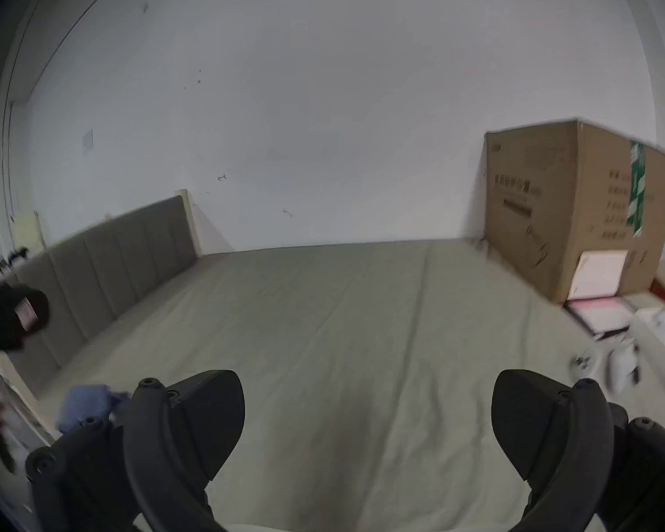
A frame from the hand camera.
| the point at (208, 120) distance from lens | 103.5 cm. |
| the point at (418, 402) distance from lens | 35.0 cm. |
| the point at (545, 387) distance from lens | 5.4 cm. |
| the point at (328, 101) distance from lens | 92.4 cm. |
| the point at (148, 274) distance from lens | 93.7 cm. |
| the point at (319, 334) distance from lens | 55.8 cm. |
